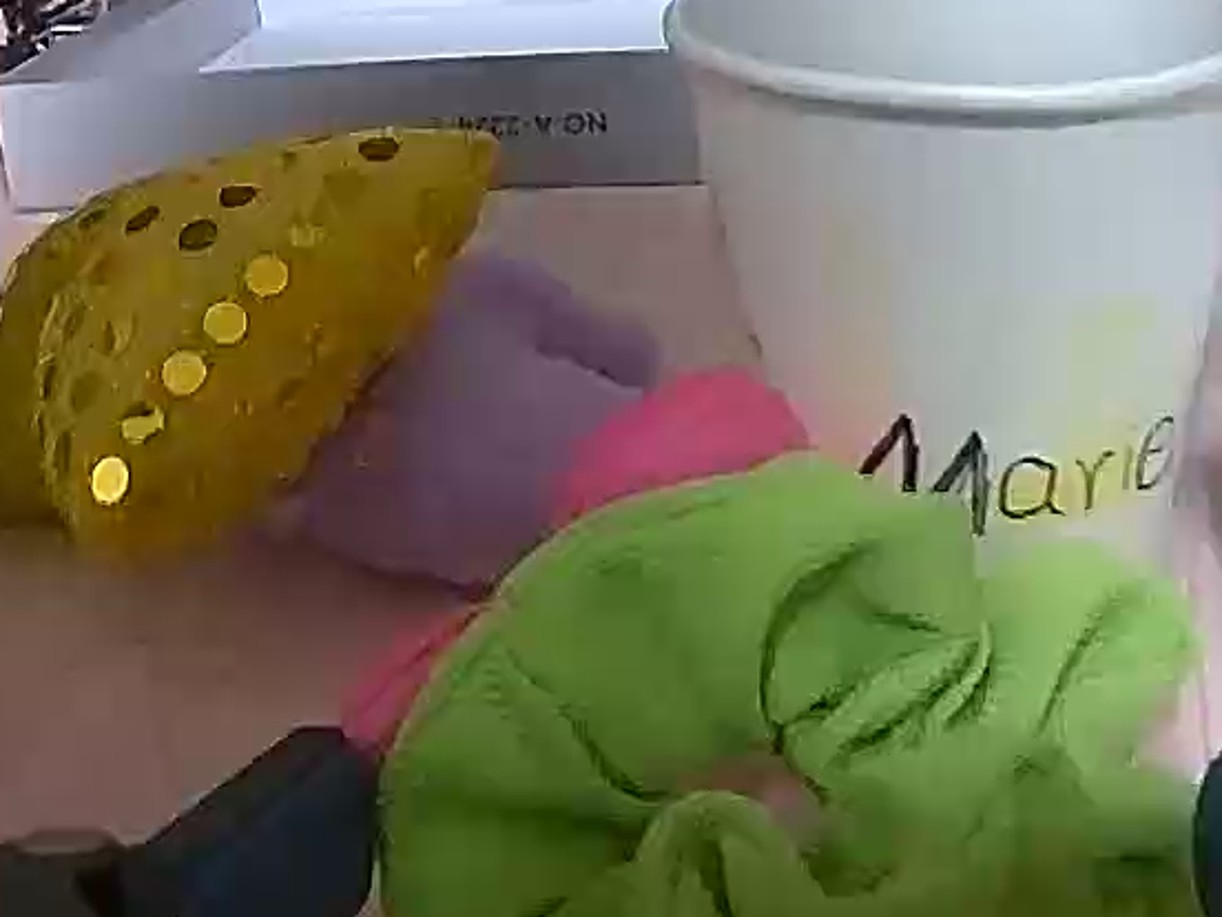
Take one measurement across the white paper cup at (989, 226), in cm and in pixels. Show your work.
Real span ≈ 6.3 cm
Edge pixels: (701, 167), (1221, 274)
Apparent span = √((1221 - 701)² + (274 - 167)²) = 531 px
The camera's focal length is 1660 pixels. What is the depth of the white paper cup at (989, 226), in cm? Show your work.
Distance from the camera = focal length × real span / apparent span = 1660 × 6.3 / 531 = 19.7 cm
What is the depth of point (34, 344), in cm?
25.0
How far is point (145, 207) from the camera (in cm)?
22.8
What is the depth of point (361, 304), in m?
0.22
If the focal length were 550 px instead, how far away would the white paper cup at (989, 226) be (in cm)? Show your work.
Distance from the camera = focal length × real span / apparent span = 550 × 6.3 / 531 = 6.5 cm
